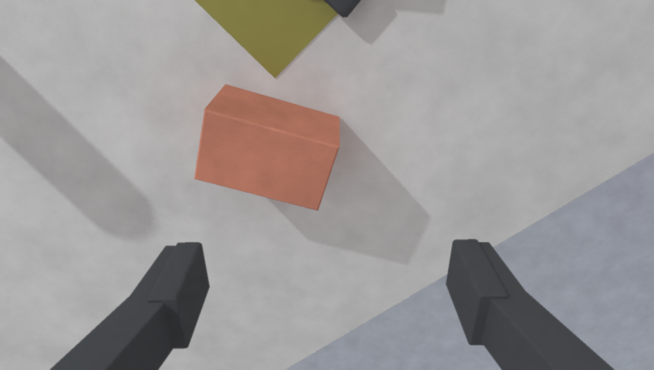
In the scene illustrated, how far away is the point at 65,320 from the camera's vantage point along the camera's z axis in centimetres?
45.7

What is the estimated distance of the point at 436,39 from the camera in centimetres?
30.2

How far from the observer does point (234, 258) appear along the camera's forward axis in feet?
1.336

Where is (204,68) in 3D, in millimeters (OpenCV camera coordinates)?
(-93, -88, 317)

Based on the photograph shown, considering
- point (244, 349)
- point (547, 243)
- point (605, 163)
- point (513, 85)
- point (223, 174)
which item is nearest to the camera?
point (223, 174)

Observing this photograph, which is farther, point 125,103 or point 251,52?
point 125,103

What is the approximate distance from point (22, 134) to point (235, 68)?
193mm

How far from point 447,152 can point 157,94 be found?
237mm

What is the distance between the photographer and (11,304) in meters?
0.447

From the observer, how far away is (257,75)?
1.043 ft

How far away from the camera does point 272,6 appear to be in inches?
11.52

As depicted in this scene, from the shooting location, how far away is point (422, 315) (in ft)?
4.567

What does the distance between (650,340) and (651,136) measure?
58.53 inches

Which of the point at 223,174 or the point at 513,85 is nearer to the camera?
the point at 223,174

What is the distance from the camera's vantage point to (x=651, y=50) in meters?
0.301

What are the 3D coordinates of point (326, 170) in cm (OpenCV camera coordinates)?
(0.0, -1.0, 29.0)

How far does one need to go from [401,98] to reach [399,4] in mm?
68

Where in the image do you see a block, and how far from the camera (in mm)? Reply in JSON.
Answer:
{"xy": [268, 147], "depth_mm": 282}
